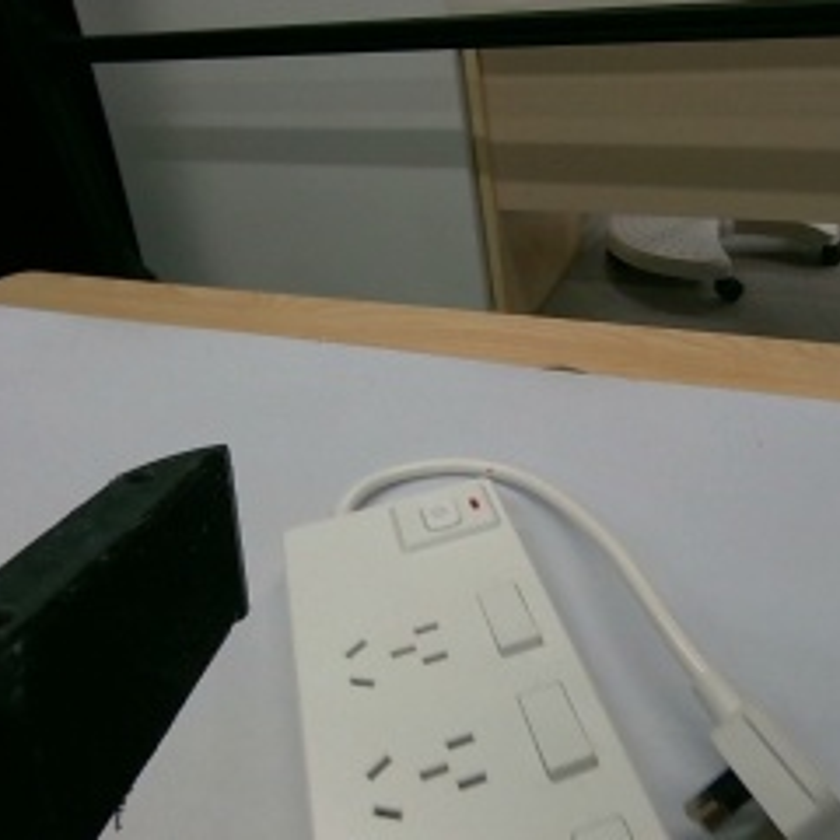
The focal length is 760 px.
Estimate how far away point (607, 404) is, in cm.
39.4
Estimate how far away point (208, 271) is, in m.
1.662
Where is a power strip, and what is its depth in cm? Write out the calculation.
Position in the image: (460, 733)
Opposite edges: (298, 686), (576, 658)
Apparent size = √((576 - 298)² + (686 - 658)²) = 279 px
Real size ≈ 8.7 cm
Distance from the camera = focal length · real size / apparent size = 760 · 8.7 / 279 = 23.7 cm
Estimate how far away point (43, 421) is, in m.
0.425
